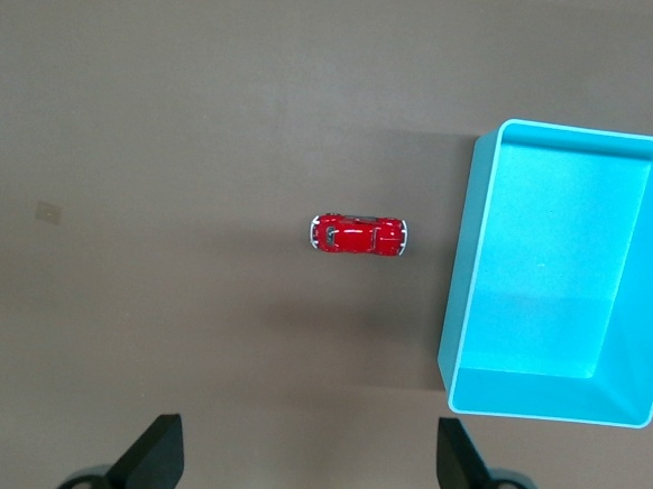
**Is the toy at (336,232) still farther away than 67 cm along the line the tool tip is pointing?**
No

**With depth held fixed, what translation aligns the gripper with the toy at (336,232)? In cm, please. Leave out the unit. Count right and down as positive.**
1, -6

